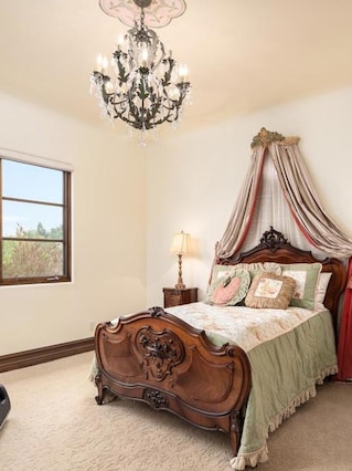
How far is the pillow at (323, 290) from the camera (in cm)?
362.7
